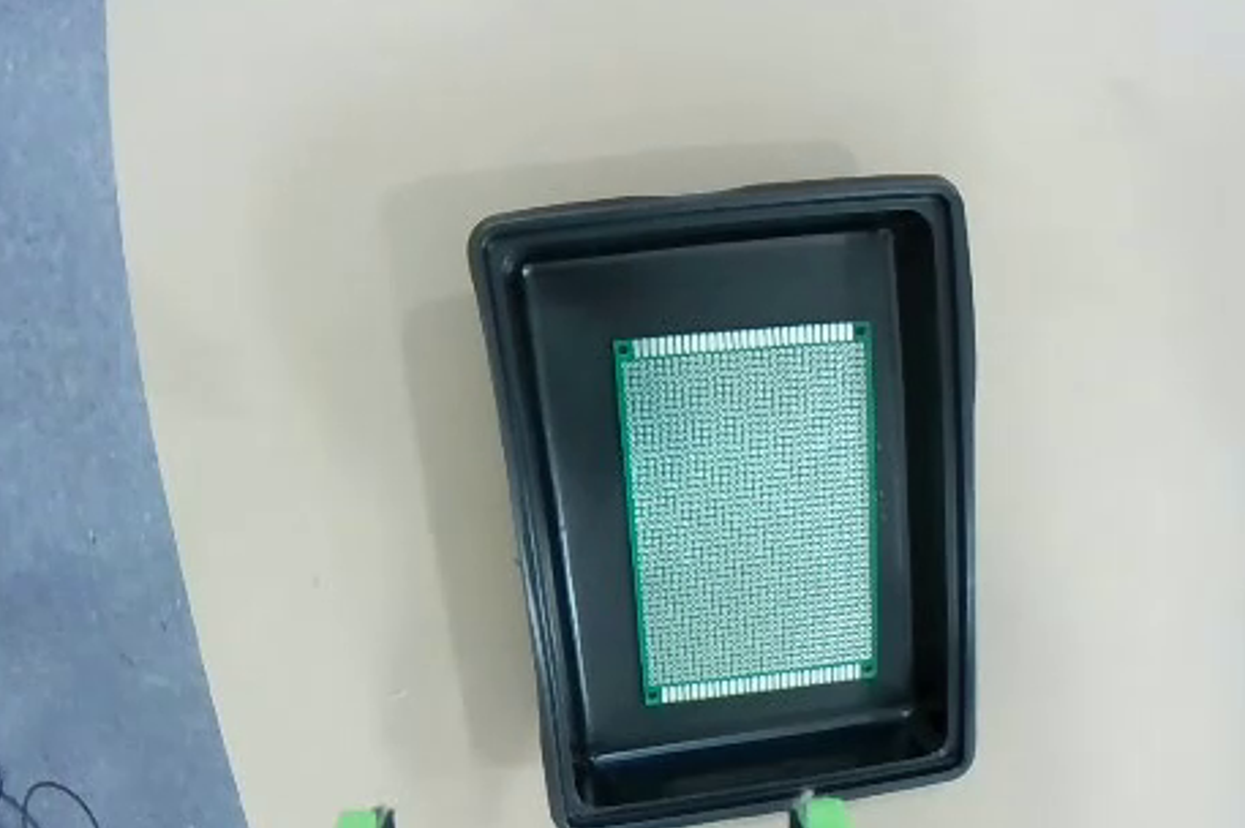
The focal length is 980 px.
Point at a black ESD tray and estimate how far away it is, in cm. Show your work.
Position in the image: (535, 565)
Edge pixels: (515, 530), (974, 468)
Apparent size = √((974 − 515)² + (530 − 468)²) = 463 px
True size ≈ 13.4 cm
Depth = focal length × true size ÷ apparent size = 980 × 13.4 ÷ 463 = 28.4 cm
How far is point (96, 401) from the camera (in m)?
1.118
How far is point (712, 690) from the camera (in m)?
0.320
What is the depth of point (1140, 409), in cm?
30.2
